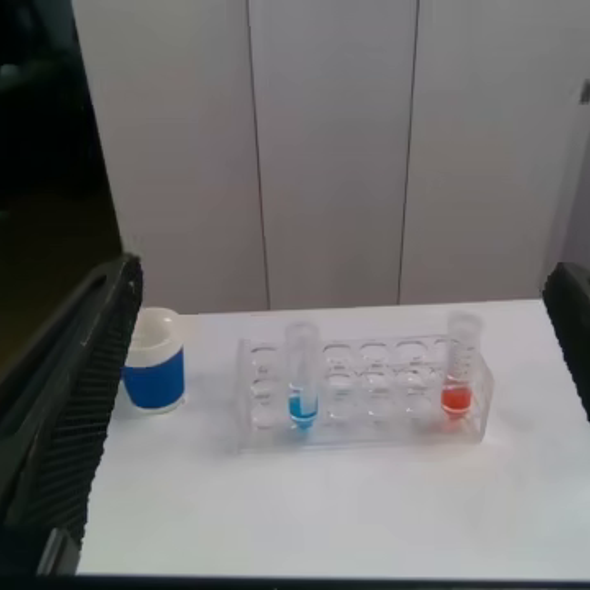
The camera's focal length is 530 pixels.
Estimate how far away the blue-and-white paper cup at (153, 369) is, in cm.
55.1
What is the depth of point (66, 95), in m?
3.164
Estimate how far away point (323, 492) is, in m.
0.466
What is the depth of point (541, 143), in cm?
116.5
